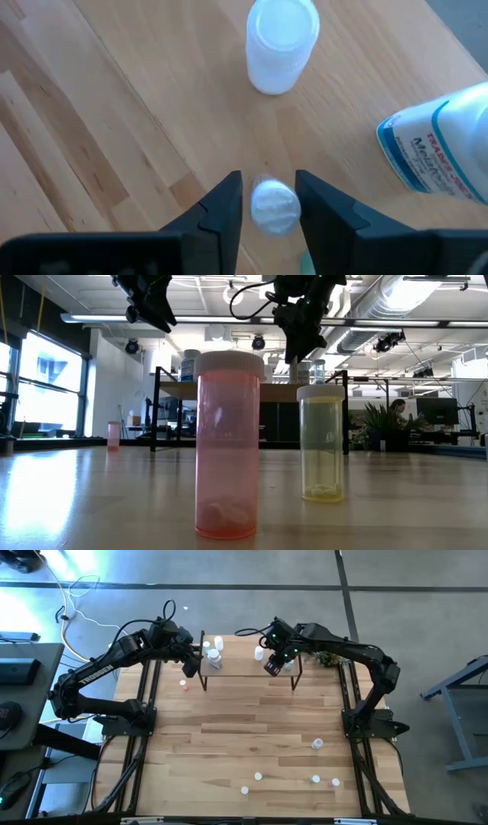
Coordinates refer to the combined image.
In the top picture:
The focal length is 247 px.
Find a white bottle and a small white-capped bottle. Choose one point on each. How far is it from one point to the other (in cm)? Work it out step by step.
White bottle: pixel (281, 44), depth ≈ 10.5 cm
Small white-capped bottle: pixel (275, 208), depth ≈ 8.6 cm
Gap across the image ≈ 6.4 cm
Depth gap = 10.5 − 8.6 = 1.9 cm
Total distance = √(gap across the image² + depth gap²) = √(6.4² + 1.9²) = 6.7 cm
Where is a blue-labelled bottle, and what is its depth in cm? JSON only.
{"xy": [442, 145], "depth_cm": 10.6}
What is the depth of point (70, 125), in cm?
31.3
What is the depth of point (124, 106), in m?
0.32
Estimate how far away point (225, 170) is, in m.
0.16
